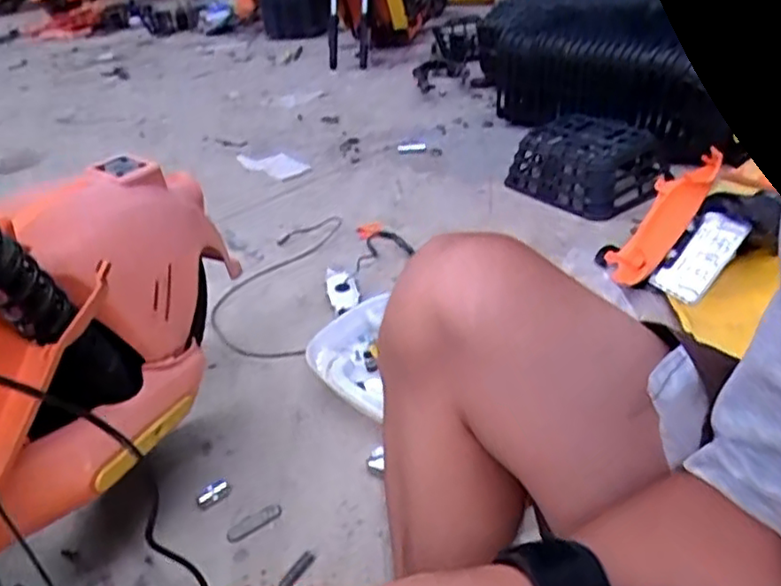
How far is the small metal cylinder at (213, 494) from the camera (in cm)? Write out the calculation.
Edges: (196, 504), (229, 484)
True size ≈ 4.9 cm
Size in pixels = √((229 - 196)² + (504 - 484)²) = 39 px
Focal length ≈ 660 px
Distance = focal length · true size / size in pixels = 660 · 4.9 / 39 = 82.9 cm
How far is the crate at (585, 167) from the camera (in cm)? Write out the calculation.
Edges: (520, 140), (653, 192)
True size ≈ 31.7 cm
Size in pixels = √((653 - 520)² + (192 - 140)²) = 143 px
Distance = focal length · true size / size in pixels = 660 · 31.7 / 143 = 146.3 cm
